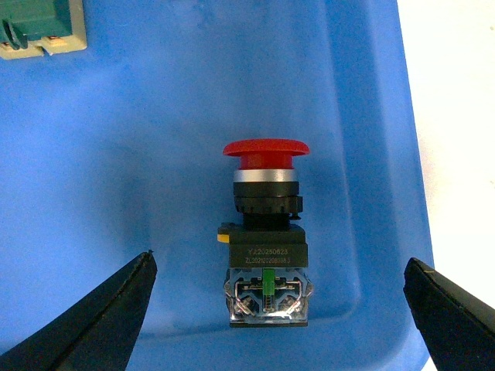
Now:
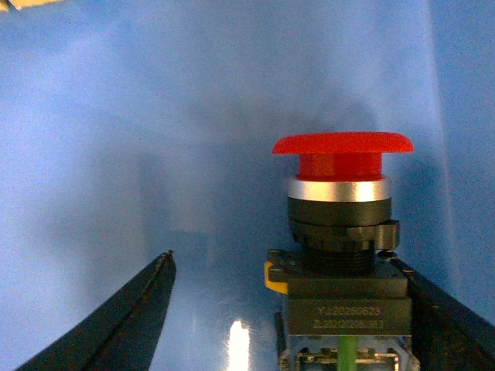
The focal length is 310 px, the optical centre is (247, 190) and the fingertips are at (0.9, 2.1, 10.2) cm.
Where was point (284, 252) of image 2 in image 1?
[233, 223]
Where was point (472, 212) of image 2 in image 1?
[360, 204]
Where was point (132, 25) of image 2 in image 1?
[131, 66]
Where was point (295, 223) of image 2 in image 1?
[236, 198]
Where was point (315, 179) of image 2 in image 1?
[249, 168]
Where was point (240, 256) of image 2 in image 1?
[202, 228]
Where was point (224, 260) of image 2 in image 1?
[191, 230]
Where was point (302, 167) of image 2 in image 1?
[242, 162]
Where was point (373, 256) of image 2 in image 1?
[287, 219]
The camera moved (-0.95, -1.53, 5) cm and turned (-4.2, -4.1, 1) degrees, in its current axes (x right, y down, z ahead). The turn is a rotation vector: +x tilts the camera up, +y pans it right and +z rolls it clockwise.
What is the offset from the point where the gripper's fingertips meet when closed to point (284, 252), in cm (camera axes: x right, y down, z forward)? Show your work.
Match in image 1: (233, 223)
Lens distortion: small
Corrected for the turn = (233, 223) rotated by (4.2, 4.1, -1) degrees = (256, 200)
Disparity in y = 200 - 252 = -52 px
Pixels from centre = 200 - 190 = 10 px
Depth = (focal length * move down - pixels from centre * move ahead) / disparity = (310 * (-1.53) - 10 * 5) / (-52) = (-474.3 - 50) / (-52) = -524.3 / (-52) = 10.1 cm
Right of the camera = (x - centre x) * depth / focal length = (284 - 247) * 10.1 / 310 = 1.2 cm
Down from the camera = (y - centre y) * depth / focal length = (252 - 190) * 10.1 / 310 = 2.0 cm
Offset = (right, down, depth) - fingertips = (1.2, 2.0, 10.1) - (0.9, 2.1, 10.2) = (0.3, -0.1, -0.1) cm
Between the fingers? yes
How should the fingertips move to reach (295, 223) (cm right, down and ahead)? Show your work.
Match in image 1: (236, 198)
Lens distortion: small
Corrected for the turn = (236, 198) rotated by (4.2, 4.1, -1) degrees = (258, 175)
Disparity in y = 175 - 223 = -48 px
Pixels from centre = 175 - 190 = -15 px
Depth = (focal length * move down - pixels from centre * move ahead) / disparity = (310 * (-1.53) - (-15) * 5) / (-48) = (-474.3 - (-75)) / (-48) = -399.3 / (-48) = 8.3 cm
Right of the camera = (x - centre x) * depth / focal length = (295 - 247) * 8.3 / 310 = 1.3 cm
Down from the camera = (y - centre y) * depth / focal length = (223 - 190) * 8.3 / 310 = 0.9 cm
Offset = (right, down, depth) - fingertips = (1.3, 0.9, 8.3) - (0.9, 2.1, 10.2) = (0.4, -1.2, -1.9) cm
Between the fingers? no
